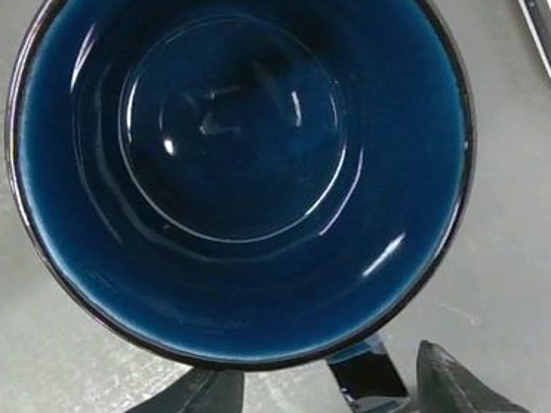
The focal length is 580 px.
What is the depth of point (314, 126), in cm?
15.5
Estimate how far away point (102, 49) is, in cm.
12.3
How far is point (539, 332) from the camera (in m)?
0.24
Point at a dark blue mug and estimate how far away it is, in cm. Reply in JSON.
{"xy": [242, 122], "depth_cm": 15.5}
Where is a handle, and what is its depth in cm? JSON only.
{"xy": [372, 388], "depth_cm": 14.0}
